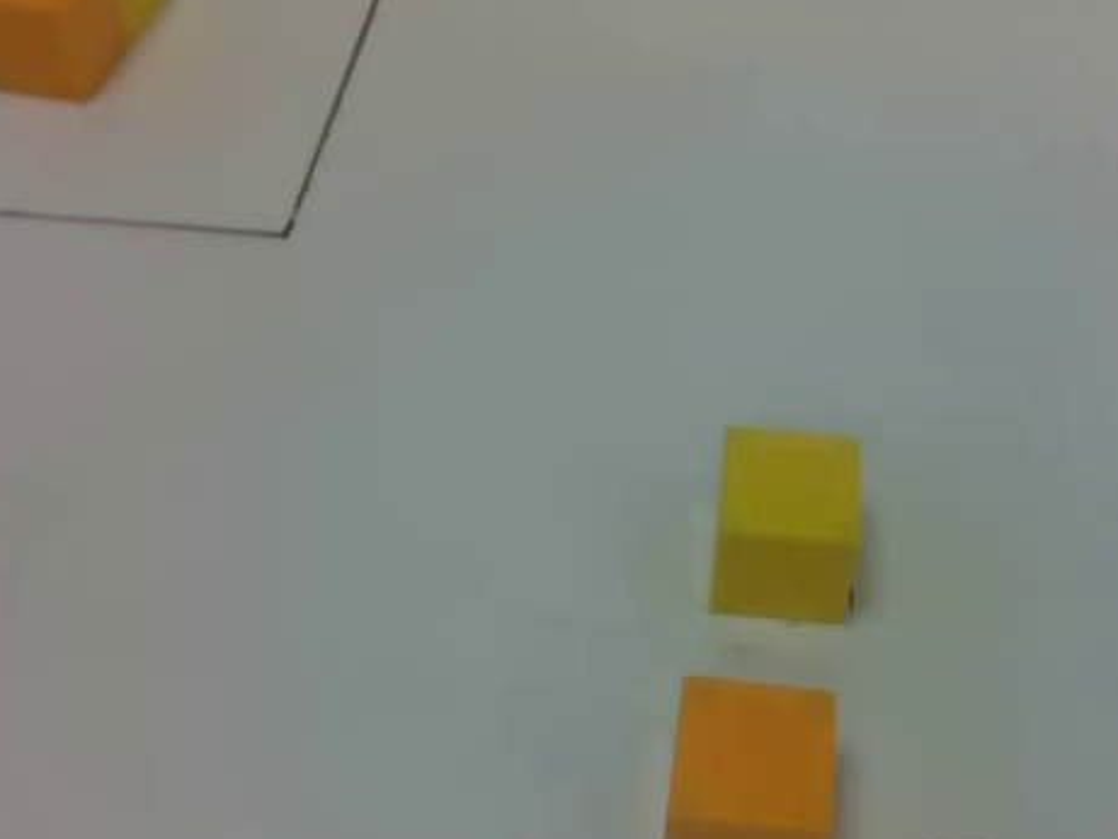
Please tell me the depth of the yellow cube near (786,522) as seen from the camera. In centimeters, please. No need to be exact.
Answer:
40 centimeters
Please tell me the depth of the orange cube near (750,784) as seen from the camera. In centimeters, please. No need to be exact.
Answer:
35 centimeters
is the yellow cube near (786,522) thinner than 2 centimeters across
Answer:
no
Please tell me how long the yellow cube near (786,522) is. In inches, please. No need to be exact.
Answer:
2 inches
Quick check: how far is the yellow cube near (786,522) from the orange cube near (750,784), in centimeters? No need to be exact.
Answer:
8 centimeters
